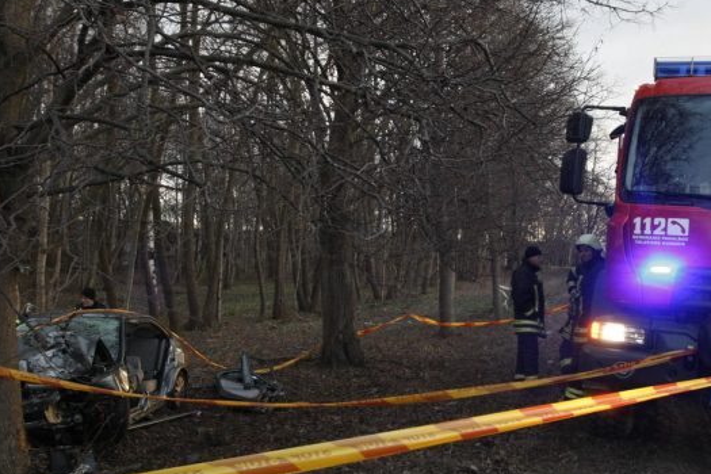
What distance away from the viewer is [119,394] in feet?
19.6

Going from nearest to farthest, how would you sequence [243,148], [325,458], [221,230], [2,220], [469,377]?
1. [325,458]
2. [2,220]
3. [243,148]
4. [469,377]
5. [221,230]

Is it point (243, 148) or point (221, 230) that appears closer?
point (243, 148)

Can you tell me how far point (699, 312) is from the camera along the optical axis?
5335mm

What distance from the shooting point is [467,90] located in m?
5.41

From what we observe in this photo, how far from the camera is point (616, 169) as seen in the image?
603cm

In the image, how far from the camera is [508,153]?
7.38m

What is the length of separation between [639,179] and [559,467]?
2.54 metres

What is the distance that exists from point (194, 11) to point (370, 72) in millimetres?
2007

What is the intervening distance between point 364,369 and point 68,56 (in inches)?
240

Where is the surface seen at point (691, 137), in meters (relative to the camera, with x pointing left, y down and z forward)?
(-2.85, -0.85, 5.63)

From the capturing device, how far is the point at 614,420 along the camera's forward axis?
617cm

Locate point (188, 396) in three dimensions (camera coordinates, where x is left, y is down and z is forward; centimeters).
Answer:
(204, 199, 875)

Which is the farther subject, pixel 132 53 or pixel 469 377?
pixel 469 377

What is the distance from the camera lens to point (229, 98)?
4.93 metres

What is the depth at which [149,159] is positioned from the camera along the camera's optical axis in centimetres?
508

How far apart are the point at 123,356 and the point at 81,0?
13.6ft

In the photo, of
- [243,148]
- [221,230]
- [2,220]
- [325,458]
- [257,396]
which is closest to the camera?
[325,458]

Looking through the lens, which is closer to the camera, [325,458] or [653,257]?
[325,458]

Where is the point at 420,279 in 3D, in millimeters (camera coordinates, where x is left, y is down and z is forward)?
(-3556, 2317, 36894)

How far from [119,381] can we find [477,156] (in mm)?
4058

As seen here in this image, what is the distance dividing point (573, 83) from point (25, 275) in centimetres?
649

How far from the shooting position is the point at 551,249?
2312cm
